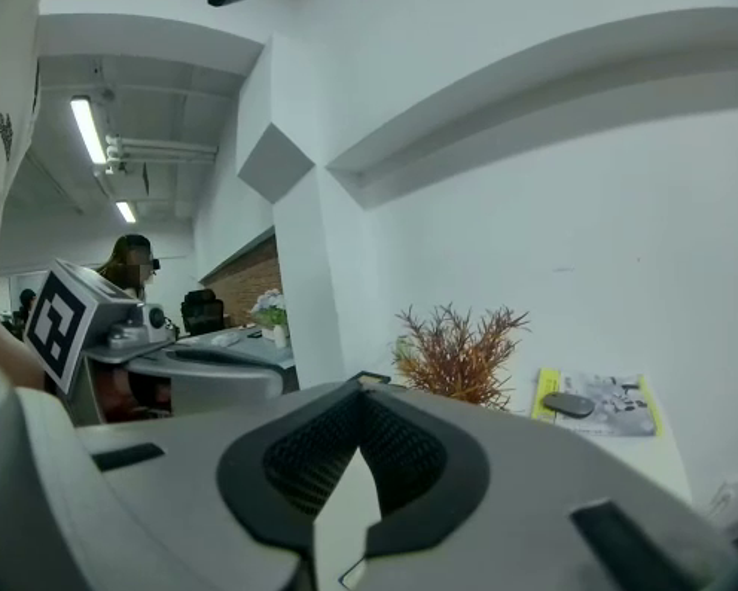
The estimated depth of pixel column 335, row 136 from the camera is 60.2 cm.
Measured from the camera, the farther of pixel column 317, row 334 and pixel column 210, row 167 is pixel column 210, row 167.
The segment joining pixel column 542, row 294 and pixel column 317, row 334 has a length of 70.0 cm.
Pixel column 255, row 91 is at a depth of 61.8 cm.
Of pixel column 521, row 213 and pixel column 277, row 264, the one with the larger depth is pixel column 277, row 264.
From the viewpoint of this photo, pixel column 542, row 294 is 46.0 cm away.
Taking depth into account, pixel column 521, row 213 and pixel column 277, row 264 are 139.1 cm apart.
